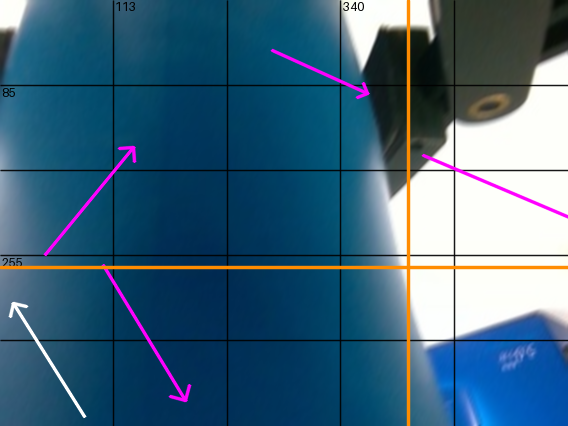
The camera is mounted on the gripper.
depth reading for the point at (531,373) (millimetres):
380
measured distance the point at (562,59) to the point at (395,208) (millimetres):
96
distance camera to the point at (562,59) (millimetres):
152
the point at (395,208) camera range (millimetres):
219
